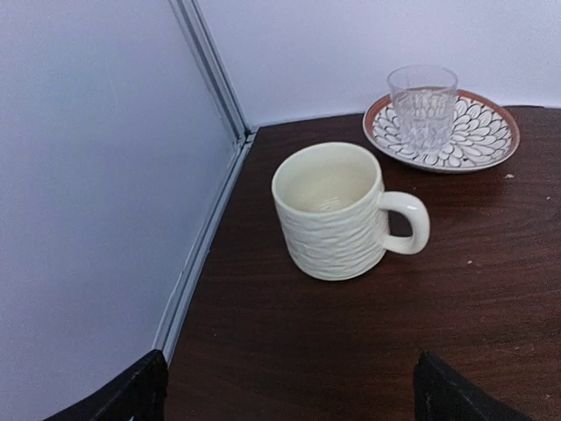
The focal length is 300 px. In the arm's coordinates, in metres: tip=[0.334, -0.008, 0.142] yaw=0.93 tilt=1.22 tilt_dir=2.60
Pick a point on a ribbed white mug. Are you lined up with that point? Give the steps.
Ribbed white mug: at (331, 201)
Spot straight below the gripper: (336, 413)
Gap right in the image ≈ 0.014 m
Gap up in the image ≈ 0.187 m
Image right, in the arm's axes = (cos(yaw), sin(yaw)) = (cos(0.93), sin(0.93)) = (0.598, 0.802)
Image up, in the arm's axes = (-sin(yaw), cos(yaw)) = (-0.802, 0.598)
Move = gap right * image right + gap up * image up = 0.014 * (0.598, 0.802) + 0.187 * (-0.802, 0.598) = (-0.142, 0.123) m
Goal = tip + move = (0.334, -0.008) + (-0.142, 0.123) = (0.192, 0.115) m
Length of the move = sqrt((-0.142)^2 + 0.123^2) = 0.188 m
Lined up (within 0.02 m)? 0.188 >= 0.02, so no
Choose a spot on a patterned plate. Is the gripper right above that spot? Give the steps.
Patterned plate: at (486, 135)
Spot straight below the gripper: (336, 413)
Gap right in the image ≈ 0.236 m
Gap up in the image ≈ 0.282 m
Image right, in the arm's axes = (cos(yaw), sin(yaw)) = (cos(0.93), sin(0.93)) = (0.598, 0.802)
Image up, in the arm's axes = (-sin(yaw), cos(yaw)) = (-0.802, 0.598)
Move = gap right * image right + gap up * image up = 0.236 * (0.598, 0.802) + 0.282 * (-0.802, 0.598) = (-0.085, 0.358) m
Goal = tip + move = (0.334, -0.008) + (-0.085, 0.358) = (0.249, 0.350) m
Length of the move = sqrt((-0.085)^2 + 0.358^2) = 0.368 m
Lined up (within 0.02 m)? 0.368 >= 0.02, so no
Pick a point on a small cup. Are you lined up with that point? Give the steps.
Small cup: at (423, 91)
Spot straight below the gripper: (336, 413)
Gap right in the image ≈ 0.134 m
Gap up in the image ≈ 0.260 m
Image right, in the arm's axes = (cos(yaw), sin(yaw)) = (cos(0.93), sin(0.93)) = (0.598, 0.802)
Image up, in the arm's axes = (-sin(yaw), cos(yaw)) = (-0.802, 0.598)
Move = gap right * image right + gap up * image up = 0.134 * (0.598, 0.802) + 0.260 * (-0.802, 0.598) = (-0.128, 0.263) m
Goal = tip + move = (0.334, -0.008) + (-0.128, 0.263) = (0.206, 0.255) m
Length of the move = sqrt((-0.128)^2 + 0.263^2) = 0.292 m
Lined up (within 0.02 m)? 0.292 >= 0.02, so no
